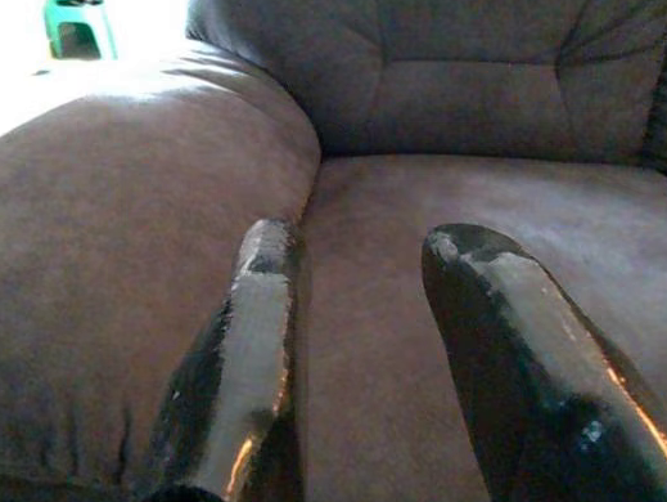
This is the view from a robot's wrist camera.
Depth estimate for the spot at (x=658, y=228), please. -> 0.534 m
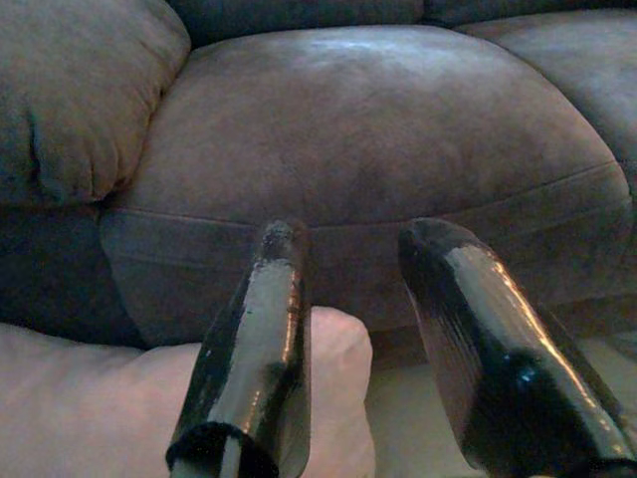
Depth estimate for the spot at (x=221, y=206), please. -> 0.349 m
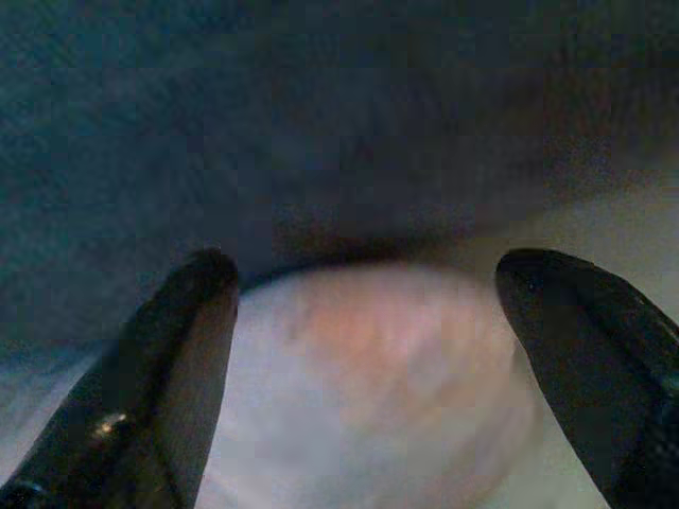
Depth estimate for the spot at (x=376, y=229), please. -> 0.125 m
